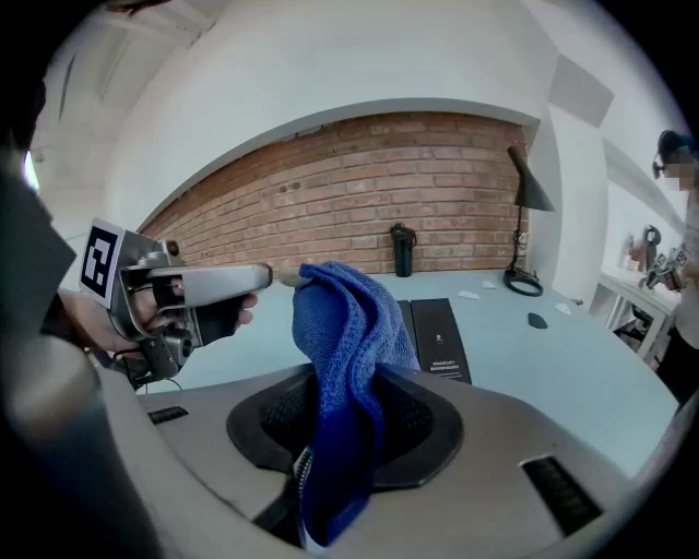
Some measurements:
Distance from camera to pixel (233, 360) minus distance to pixel (356, 306): what is it? A rough figure will do. Answer: around 21 centimeters
How far does the blue cloth located at (343, 318) lie from the point of view of this shot? A rough figure will do. Answer: around 10 centimeters
Quick sanity check: pixel (459, 138) more than 20 centimeters out from the camera? Answer: yes
distance from camera to pixel (232, 248)? A rough figure will do. Answer: around 87 centimeters
Report the depth value at pixel (454, 282). A rough figure will do. Answer: around 56 centimeters
How far away from the viewer does pixel (280, 312) sit? A rough figure will do. Answer: around 50 centimeters
how far away is the blue cloth located at (343, 318) from pixel (394, 164)
A rough figure will do. Answer: around 70 centimeters
Give the depth of pixel (394, 164) relative to the camera. A rough figure will do. Answer: around 57 centimeters
